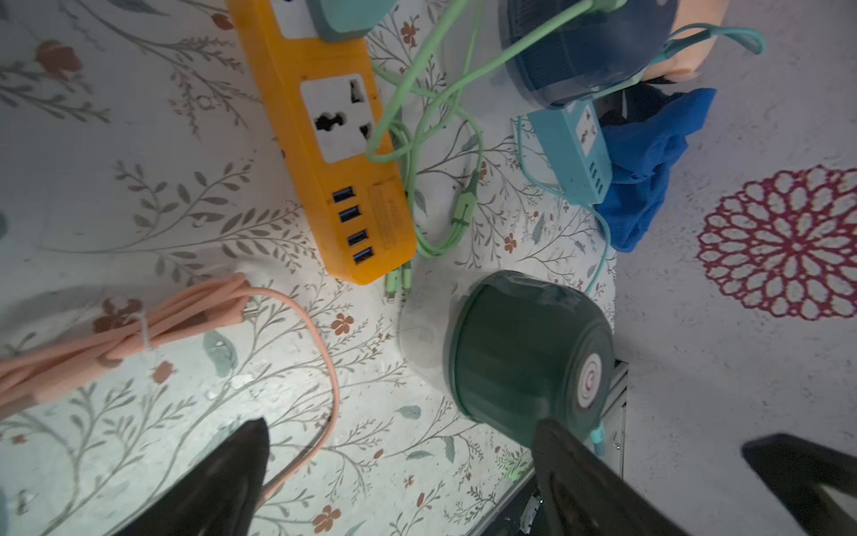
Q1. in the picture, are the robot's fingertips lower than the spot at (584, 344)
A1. Yes

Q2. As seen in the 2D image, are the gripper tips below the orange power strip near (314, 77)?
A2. Yes

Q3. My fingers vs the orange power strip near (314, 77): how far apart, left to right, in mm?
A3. Left 40 millimeters

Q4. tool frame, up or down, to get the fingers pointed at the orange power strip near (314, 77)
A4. Up

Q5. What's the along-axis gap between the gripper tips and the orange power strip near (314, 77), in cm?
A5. 8.9 centimeters

